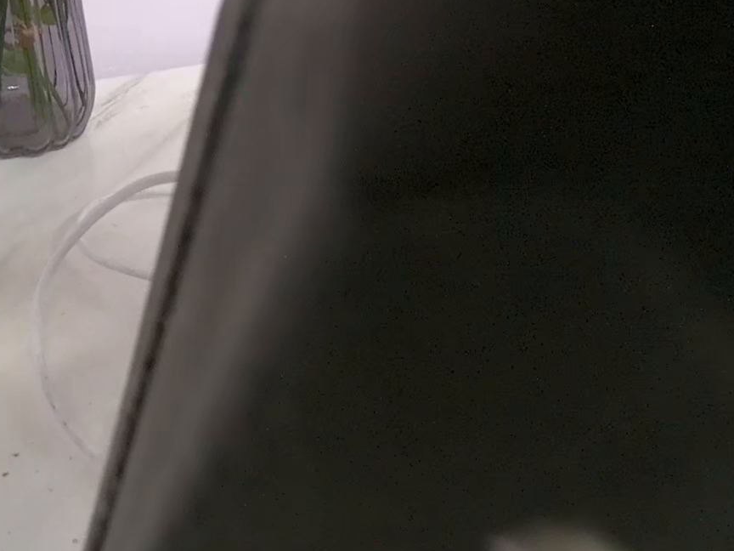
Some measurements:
Query: I'm trying to tell which is farther from the camera, the point at x=49, y=337 or the point at x=81, y=107.
Result: The point at x=81, y=107
Query: How far away from the viewer does the point at x=10, y=201 sit? Use cm. A rough figure will do.
Result: Approximately 27 cm
Query: Camera-to-point at x=3, y=74 range? Use cm. A rough figure will do.
Result: Approximately 29 cm
